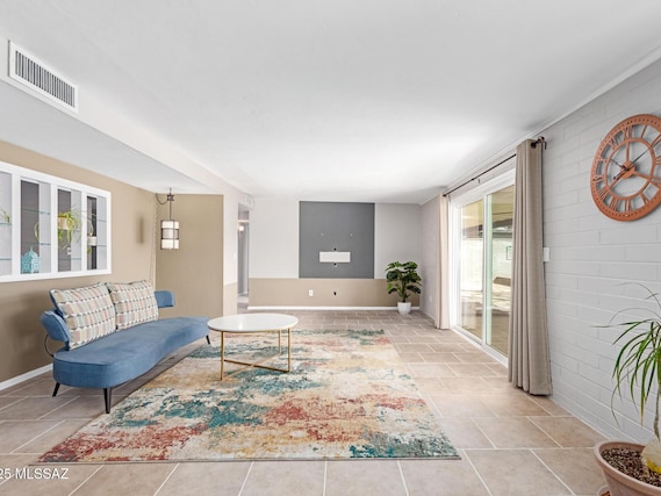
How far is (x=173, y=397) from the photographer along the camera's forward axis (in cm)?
319

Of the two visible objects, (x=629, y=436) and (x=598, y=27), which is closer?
(x=598, y=27)

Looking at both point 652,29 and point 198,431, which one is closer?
point 652,29

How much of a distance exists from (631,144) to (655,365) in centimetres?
149

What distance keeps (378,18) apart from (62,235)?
4.08 metres

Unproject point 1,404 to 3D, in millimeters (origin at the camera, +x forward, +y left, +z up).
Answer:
(3079, 2736, -1306)

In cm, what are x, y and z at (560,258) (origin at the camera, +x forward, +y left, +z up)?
(300, -195, -9)

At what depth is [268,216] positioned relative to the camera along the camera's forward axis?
26.7 feet

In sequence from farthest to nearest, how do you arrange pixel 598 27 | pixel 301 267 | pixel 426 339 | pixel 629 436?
pixel 301 267 > pixel 426 339 > pixel 629 436 > pixel 598 27

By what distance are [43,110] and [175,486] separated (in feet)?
8.46

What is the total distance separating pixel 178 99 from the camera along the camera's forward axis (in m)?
2.80

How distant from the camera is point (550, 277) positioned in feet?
10.3

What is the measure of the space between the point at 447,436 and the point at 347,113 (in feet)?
8.52

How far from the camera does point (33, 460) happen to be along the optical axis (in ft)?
7.49

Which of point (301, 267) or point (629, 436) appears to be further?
point (301, 267)

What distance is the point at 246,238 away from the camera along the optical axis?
10439mm

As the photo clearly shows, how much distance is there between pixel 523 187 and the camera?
3.34 meters

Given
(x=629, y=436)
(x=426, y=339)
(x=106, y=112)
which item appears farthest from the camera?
(x=426, y=339)

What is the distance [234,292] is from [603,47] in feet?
19.2

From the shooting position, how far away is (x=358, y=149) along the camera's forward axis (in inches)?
159

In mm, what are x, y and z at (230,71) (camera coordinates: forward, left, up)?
(2375, 652, 1156)

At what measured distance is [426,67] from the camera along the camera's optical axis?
7.50 ft

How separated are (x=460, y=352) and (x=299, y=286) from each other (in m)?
4.25
